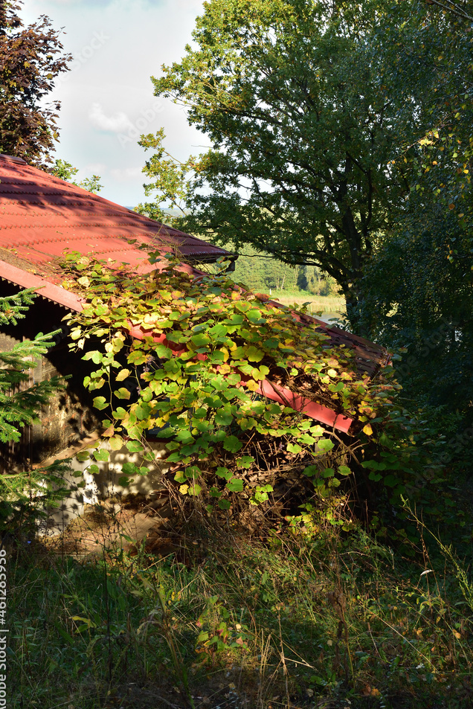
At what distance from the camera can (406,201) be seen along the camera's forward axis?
12.2 meters

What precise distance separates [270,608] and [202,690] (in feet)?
2.62

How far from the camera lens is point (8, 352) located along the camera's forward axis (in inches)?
165

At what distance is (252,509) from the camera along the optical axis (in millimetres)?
4455

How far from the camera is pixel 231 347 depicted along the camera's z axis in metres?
4.35

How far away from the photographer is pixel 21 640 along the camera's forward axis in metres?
3.19

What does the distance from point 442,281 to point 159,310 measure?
7.29 metres

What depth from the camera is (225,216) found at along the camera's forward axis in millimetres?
19604

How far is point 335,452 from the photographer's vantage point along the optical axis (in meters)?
4.50

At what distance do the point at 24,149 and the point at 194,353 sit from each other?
14.2m

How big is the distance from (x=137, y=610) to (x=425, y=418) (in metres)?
4.76

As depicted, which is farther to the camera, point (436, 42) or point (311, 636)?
point (436, 42)

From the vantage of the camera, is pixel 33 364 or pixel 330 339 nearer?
pixel 33 364

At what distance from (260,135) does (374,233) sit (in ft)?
19.0

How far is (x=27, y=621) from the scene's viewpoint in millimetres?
3415

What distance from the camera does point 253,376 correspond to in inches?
167

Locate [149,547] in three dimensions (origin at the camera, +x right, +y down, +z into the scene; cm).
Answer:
(-75, 166, 473)

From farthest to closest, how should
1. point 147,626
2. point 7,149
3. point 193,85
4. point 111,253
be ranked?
point 193,85
point 7,149
point 111,253
point 147,626

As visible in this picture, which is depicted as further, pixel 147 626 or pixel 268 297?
pixel 268 297

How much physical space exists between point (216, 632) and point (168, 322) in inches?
87.7

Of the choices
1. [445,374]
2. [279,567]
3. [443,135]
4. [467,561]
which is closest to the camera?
[279,567]

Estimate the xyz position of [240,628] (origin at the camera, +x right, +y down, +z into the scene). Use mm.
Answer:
(24, 1626, 3275)

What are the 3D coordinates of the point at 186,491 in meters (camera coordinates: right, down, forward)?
(-0.38, 1.04, 4.19)
